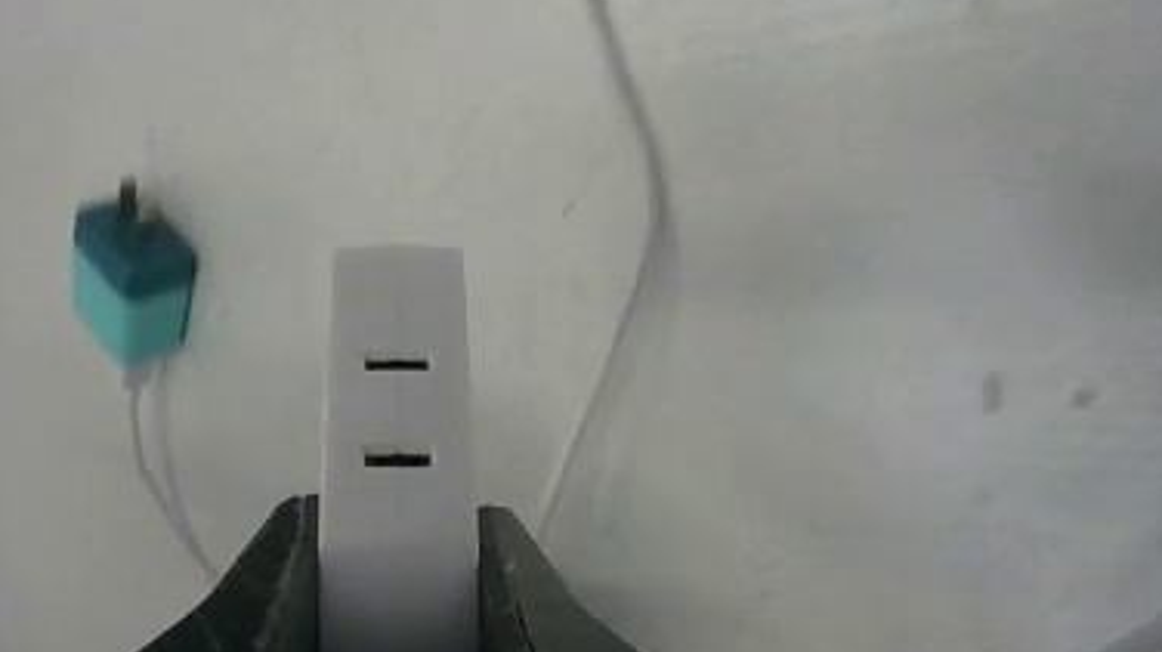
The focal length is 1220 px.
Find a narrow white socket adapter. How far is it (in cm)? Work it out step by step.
Pixel: (397, 403)
Endpoints: (319, 537), (477, 537)
Size in the image = 477 - 319 = 158 px
Physical size: about 1.6 cm
Distance from the camera = focal length * physical size / size in the image = 1220 * 1.6 / 158 = 12.4 cm
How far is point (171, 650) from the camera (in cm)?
9.6
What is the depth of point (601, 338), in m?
0.279
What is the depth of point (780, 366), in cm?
24.4
